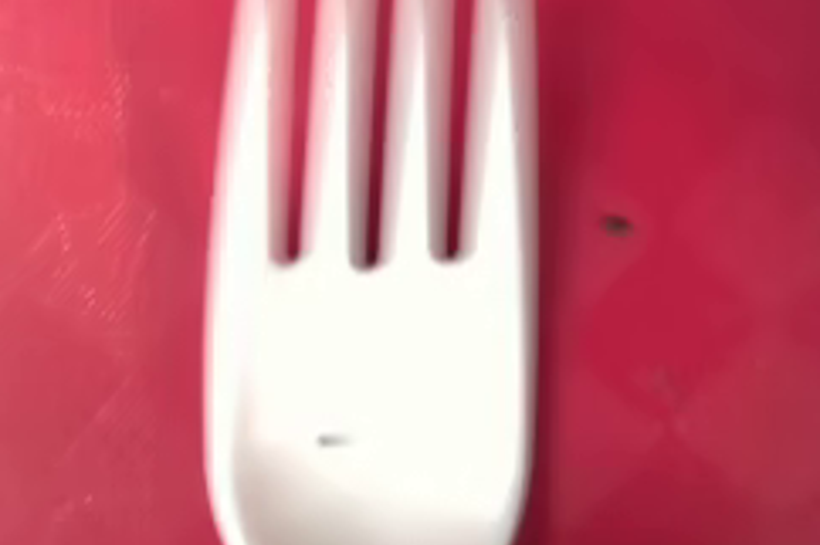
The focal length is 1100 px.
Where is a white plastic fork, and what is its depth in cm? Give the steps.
Position in the image: (371, 353)
Endpoints: (208, 433), (530, 433)
Apparent size = 530 - 208 = 322 px
True size ≈ 2.5 cm
Depth = focal length · true size / apparent size = 1100 · 2.5 / 322 = 8.5 cm
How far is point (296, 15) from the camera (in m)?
0.084
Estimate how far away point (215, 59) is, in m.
0.086
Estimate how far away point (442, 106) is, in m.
0.084
